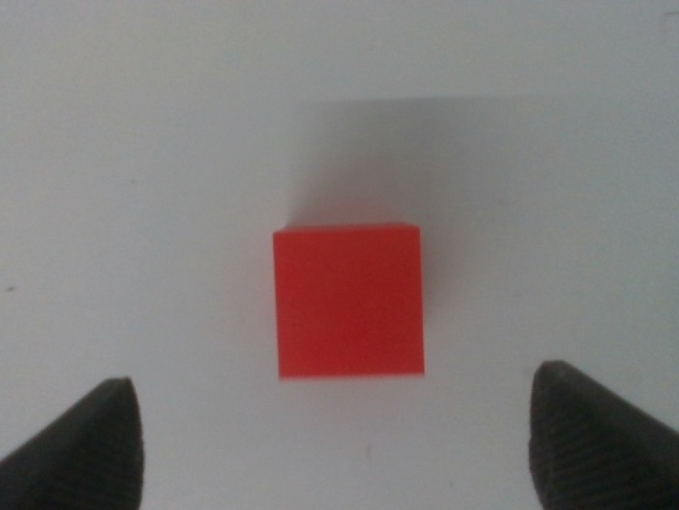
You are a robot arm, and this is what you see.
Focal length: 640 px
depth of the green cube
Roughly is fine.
green cube not visible
